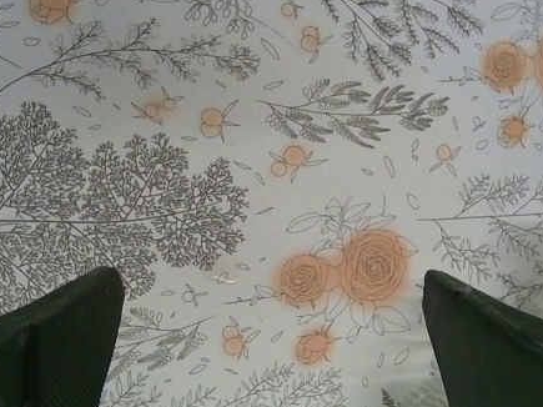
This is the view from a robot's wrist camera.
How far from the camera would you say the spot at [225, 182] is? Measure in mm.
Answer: 257mm.
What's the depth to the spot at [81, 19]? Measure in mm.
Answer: 237mm.
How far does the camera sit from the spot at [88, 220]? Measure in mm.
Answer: 242mm.
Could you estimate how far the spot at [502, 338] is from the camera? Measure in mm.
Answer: 93mm.
